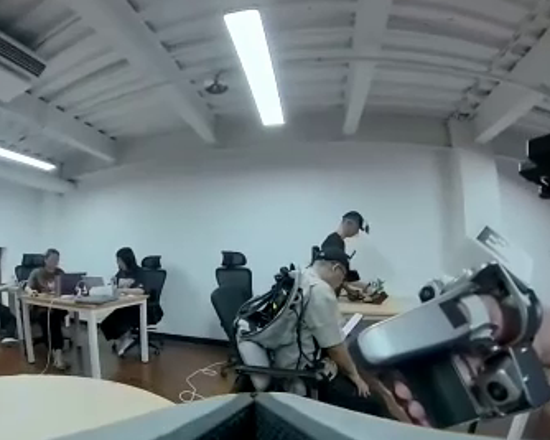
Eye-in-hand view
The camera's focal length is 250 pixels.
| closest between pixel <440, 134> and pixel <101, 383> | Pixel <101, 383> |
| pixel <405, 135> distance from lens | 9.9 ft |
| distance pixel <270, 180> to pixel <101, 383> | 9.6 ft |
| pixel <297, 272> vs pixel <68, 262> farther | Pixel <68, 262> |
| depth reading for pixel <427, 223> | 9.6 ft |
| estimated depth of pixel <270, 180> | 10.7 ft |
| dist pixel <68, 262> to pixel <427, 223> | 18.0 ft |
